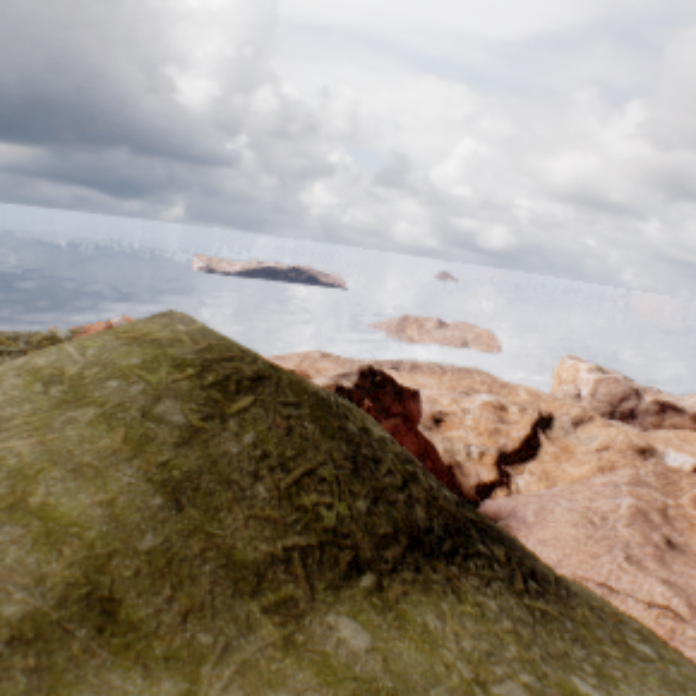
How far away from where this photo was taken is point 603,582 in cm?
3701

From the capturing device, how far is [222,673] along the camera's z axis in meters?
15.5

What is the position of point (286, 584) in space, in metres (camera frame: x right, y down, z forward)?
(-1.34, 5.38, 18.41)

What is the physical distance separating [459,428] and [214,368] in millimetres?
42943

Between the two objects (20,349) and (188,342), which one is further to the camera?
(20,349)

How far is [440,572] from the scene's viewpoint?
22010mm

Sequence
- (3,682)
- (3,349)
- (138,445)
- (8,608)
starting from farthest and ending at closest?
1. (3,349)
2. (138,445)
3. (8,608)
4. (3,682)

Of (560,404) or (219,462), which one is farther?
(560,404)

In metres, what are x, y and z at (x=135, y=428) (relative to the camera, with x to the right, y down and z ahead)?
(-5.46, 2.04, 20.58)

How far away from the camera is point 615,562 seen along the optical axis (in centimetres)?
3842

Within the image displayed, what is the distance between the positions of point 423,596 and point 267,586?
14.7 feet

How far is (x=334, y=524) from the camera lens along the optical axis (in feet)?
68.7

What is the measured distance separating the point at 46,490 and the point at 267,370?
8.10 metres

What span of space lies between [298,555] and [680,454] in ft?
160

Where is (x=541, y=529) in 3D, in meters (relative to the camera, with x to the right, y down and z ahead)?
(11.56, 10.64, 46.32)

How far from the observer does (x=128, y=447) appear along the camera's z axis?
20.0 metres

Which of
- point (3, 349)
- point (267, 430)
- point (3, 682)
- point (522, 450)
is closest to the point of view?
point (3, 682)

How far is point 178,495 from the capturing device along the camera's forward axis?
1920 centimetres

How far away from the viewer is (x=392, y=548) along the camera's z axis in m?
21.6

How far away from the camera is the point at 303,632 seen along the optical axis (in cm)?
1746

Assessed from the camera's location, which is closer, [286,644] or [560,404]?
[286,644]

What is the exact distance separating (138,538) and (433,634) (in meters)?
7.26

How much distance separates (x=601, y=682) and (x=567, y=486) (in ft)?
109
